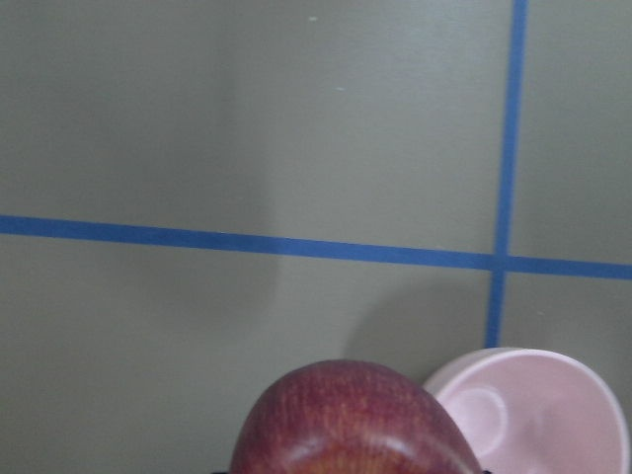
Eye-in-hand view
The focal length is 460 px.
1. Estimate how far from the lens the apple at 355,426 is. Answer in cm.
14.2 centimetres.
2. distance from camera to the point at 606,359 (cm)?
29.5 centimetres.
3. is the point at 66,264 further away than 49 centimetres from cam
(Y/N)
N.
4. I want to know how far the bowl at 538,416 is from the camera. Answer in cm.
27.9 centimetres.
